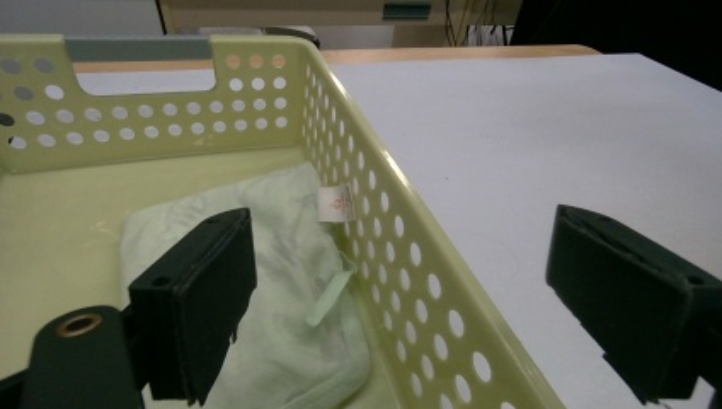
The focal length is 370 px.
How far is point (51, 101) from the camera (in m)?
0.223
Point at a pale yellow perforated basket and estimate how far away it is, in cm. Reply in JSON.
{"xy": [106, 155], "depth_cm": 25.3}
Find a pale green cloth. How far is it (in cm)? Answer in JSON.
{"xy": [297, 360], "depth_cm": 15.8}
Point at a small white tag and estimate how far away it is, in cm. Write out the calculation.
Position in the image: (334, 195)
Edge pixels: (334, 187), (337, 223)
Span in pixels = √((337 - 334)² + (223 - 187)²) = 36 px
Physical span ≈ 2.0 cm
Distance from the camera = focal length × physical span / span in pixels = 370 × 2.0 / 36 = 20.6 cm
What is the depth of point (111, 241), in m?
0.210
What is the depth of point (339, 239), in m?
0.220
